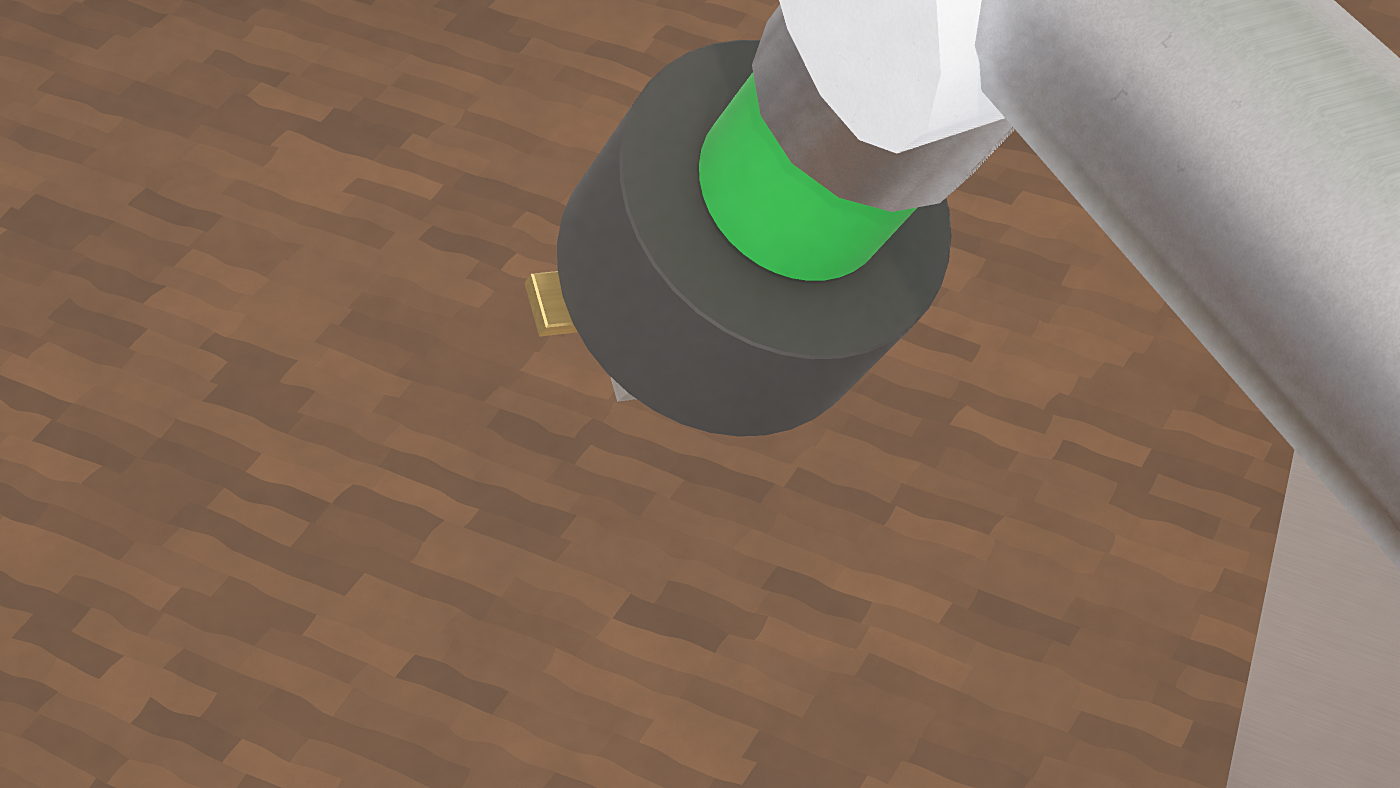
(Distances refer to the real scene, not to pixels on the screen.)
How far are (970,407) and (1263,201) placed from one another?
1531 mm

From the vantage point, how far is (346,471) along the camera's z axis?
1894mm

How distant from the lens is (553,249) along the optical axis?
2.07m

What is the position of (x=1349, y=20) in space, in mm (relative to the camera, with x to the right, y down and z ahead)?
(107, -62, 440)

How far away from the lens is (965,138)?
1.774 feet

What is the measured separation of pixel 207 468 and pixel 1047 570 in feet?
1.96

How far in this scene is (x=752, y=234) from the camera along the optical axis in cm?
59.2

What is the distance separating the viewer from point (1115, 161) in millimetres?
441

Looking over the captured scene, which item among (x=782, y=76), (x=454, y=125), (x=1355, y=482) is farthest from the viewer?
(x=454, y=125)

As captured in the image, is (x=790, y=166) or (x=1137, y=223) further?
(x=790, y=166)

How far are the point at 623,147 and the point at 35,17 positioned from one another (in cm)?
180.4

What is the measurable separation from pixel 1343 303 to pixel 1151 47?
0.07 m

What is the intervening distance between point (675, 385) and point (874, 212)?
0.233 feet

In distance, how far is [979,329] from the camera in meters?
2.00

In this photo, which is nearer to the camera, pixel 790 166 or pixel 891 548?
pixel 790 166

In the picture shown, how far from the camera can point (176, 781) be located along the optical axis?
1694mm

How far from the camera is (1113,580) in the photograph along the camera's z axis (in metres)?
1.81

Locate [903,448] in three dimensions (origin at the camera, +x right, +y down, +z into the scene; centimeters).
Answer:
(14.5, 3.9, 190.6)

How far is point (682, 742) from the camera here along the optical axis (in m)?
1.71

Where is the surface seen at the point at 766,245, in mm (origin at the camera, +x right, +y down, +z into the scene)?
(15, -33, 593)

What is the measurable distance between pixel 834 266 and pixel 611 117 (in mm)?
1606

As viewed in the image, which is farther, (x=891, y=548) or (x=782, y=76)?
(x=891, y=548)

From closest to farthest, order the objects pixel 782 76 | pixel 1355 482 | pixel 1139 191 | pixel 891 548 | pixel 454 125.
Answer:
pixel 1355 482 → pixel 1139 191 → pixel 782 76 → pixel 891 548 → pixel 454 125
